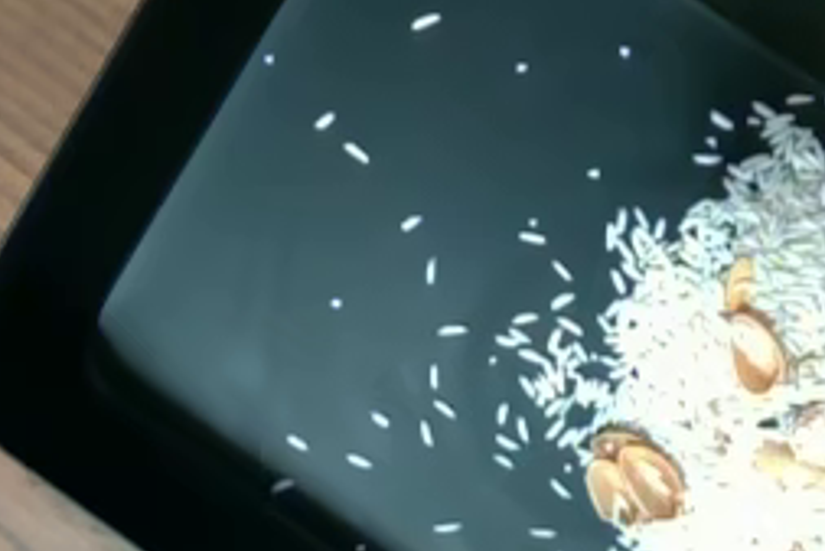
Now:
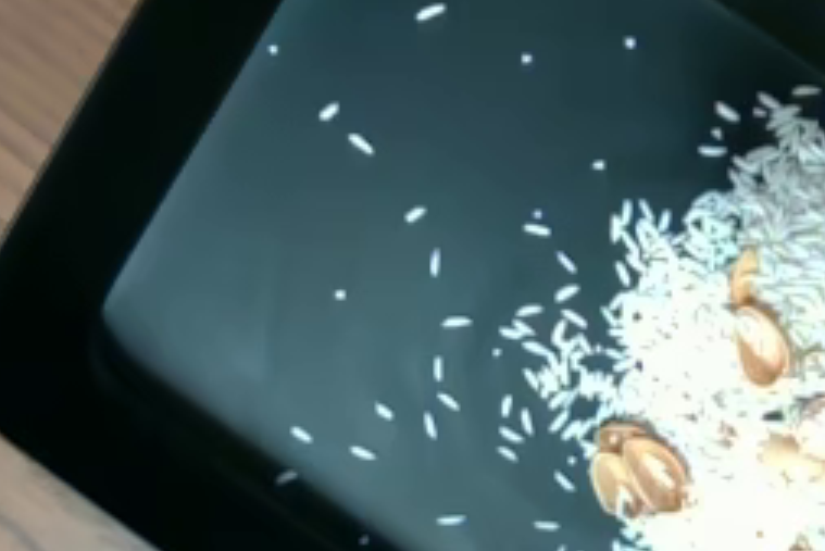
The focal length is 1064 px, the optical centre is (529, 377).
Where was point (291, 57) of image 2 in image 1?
[287, 66]
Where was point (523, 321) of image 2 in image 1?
[519, 329]
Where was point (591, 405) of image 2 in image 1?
[587, 413]
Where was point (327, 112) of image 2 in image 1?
[323, 121]
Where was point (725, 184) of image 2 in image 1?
[720, 192]
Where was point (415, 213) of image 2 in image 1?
[411, 221]
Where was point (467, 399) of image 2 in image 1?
[463, 407]
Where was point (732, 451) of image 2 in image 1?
[727, 458]
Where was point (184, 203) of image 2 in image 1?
[180, 212]
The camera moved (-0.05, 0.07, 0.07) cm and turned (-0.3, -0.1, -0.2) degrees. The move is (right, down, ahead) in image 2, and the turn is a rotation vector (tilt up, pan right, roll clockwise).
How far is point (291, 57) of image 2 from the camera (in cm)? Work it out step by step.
In image 1: (287, 66)
Lens distortion: small
Corrected for the turn = (287, 66) rotated by (0.3, 0.1, 0.2) degrees = (290, 59)
Disparity in y = 59 - 57 = 2 px, too small to triangulate
Depth ~ 26.7 cm
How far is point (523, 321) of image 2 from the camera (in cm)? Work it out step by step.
In image 1: (519, 329)
Lens distortion: small
Corrected for the turn = (519, 329) rotated by (0.3, 0.1, 0.2) degrees = (521, 323)
Disparity in x = 521 - 523 = -2 px, too small to triangulate
Depth ~ 26.7 cm
